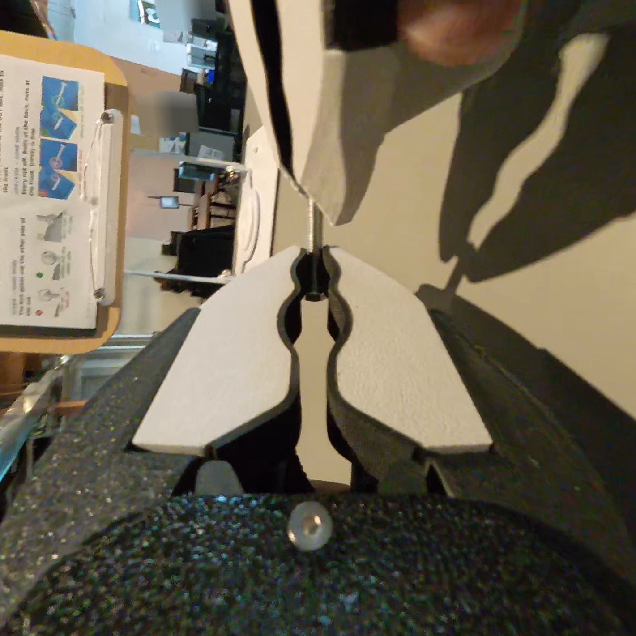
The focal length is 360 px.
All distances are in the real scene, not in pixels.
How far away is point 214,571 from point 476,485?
41 millimetres

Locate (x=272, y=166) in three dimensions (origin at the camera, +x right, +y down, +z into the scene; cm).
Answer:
(-4.7, -15.6, 35.2)

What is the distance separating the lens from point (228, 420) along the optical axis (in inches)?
2.77

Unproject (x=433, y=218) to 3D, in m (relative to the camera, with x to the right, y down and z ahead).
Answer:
(0.050, -0.044, 0.153)

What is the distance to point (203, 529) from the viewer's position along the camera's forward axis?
5.3cm

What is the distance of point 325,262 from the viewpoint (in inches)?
4.67

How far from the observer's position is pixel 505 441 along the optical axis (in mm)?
69

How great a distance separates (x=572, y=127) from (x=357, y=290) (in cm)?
7.9

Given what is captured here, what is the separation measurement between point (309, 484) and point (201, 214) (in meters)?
4.39

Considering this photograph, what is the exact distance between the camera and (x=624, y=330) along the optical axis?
9.3 centimetres

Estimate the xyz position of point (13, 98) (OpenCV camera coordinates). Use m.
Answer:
(-0.317, -0.230, 0.349)

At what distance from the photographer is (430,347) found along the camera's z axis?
0.286 ft

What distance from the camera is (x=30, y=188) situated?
1.218ft

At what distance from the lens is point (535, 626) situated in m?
0.05

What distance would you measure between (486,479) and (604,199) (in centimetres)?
8.3

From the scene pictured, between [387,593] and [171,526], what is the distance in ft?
0.10

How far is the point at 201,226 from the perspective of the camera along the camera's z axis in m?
4.02

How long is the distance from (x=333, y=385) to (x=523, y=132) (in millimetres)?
107
